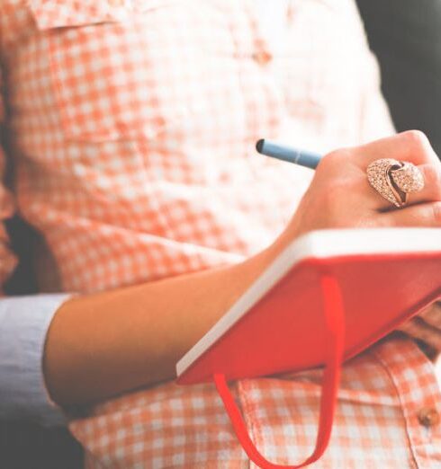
Going straight from the gold ring located at (394, 180) to the blue pen located at (288, 154) covers 9 cm.
At its longest, the gold ring located at (394, 180) measures roughly 3 cm.
Comparing the blue pen located at (288, 154) with the gold ring located at (394, 180), the object at greater depth is the blue pen.
